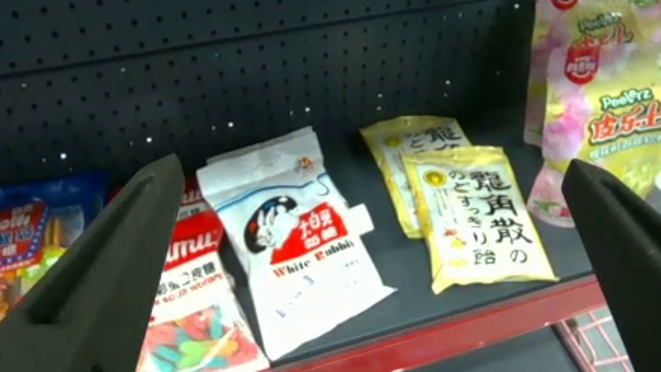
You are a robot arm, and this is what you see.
How far off is the spot at pixel x=575, y=344 from whoever took this picture?

Somewhere near 32.7 inches.

From the camera, how far is the spot at pixel x=640, y=56?

Approximately 18.7 inches.

Q: distance between the spot at pixel x=44, y=249 and the spot at pixel x=426, y=253?

It's about 15.5 inches.

Tell me the distance between the spot at pixel x=640, y=56 and the spot at pixel x=414, y=348.

I get 14.2 inches.

Let me know the depth of the spot at pixel x=426, y=253.

I'd say 21.0 inches.

What's the range from the camera to the spot at pixel x=414, y=348?

Estimated at 19.2 inches.

